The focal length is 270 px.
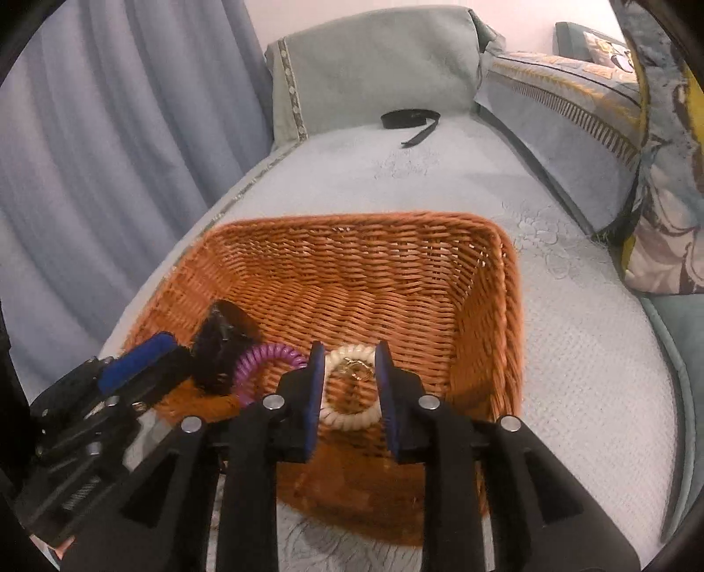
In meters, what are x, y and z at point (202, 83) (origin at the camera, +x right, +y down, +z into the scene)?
(-0.448, -0.613, 0.554)

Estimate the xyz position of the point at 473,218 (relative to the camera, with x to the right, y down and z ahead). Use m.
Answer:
(0.085, -0.047, 0.169)

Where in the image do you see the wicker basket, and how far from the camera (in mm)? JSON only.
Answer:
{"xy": [484, 282], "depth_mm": 156}

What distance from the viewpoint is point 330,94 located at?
77.6 cm

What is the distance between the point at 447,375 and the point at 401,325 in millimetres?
51

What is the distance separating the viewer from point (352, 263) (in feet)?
0.733

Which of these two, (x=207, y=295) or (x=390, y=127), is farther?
(x=390, y=127)

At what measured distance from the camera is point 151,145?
1.558 ft

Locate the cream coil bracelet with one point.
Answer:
(350, 418)

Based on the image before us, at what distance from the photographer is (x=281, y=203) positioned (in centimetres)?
44.0

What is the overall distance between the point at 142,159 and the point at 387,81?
77.9cm

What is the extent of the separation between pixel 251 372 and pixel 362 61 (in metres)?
0.970

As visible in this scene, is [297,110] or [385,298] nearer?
[385,298]

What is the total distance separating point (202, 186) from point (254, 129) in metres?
0.374

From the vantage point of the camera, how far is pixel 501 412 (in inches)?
3.46

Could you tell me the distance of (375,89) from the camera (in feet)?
2.407

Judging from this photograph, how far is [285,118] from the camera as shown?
33.56 inches

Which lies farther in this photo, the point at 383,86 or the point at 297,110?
the point at 297,110

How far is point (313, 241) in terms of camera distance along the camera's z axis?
0.232 metres
